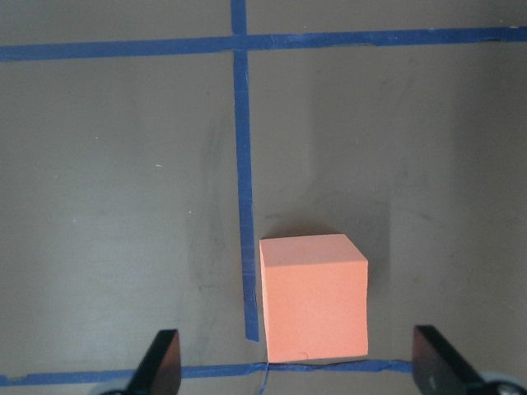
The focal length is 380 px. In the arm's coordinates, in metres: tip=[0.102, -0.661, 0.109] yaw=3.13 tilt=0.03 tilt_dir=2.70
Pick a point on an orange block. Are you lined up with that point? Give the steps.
Orange block: at (314, 275)
Going straight down, the gripper lands at: (283, 285)
Offset right in the image ≈ 0.018 m
Offset up in the image ≈ 0.005 m
Image right, in the arm's axes = (cos(yaw), sin(yaw)) = (cos(3.13), sin(3.13)) = (-1.000, 0.012)
Image up, in the arm's axes = (-sin(yaw), cos(yaw)) = (-0.012, -1.000)
Move = offset right × image right + offset up × image up = 0.018 × (-1.000, 0.012) + 0.005 × (-0.012, -1.000) = (-0.018, -0.005) m
Goal = tip + move = (0.102, -0.661) + (-0.018, -0.005) = (0.084, -0.666) m
Distance to move = √((-0.018)² + (-0.005)²) = 0.019 m
Lined up (within 0.02 m)? 0.019 < 0.02, so yes
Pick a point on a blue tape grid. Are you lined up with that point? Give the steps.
Blue tape grid: at (366, 366)
Going straight down, the gripper lands at: (283, 285)
Offset right in the image ≈ 0.069 m
Offset up in the image ≈ -0.090 m
Image right, in the arm's axes = (cos(yaw), sin(yaw)) = (cos(3.13), sin(3.13)) = (-1.000, 0.012)
Image up, in the arm's axes = (-sin(yaw), cos(yaw)) = (-0.012, -1.000)
Move = offset right × image right + offset up × image up = 0.069 × (-1.000, 0.012) + (-0.090) × (-0.012, -1.000) = (-0.068, 0.091) m
Goal = tip + move = (0.102, -0.661) + (-0.068, 0.091) = (0.034, -0.570) m
Distance to move = √((-0.068)² + 0.091²) = 0.114 m
Lined up (within 0.02 m)? 0.114 ≥ 0.02, so no
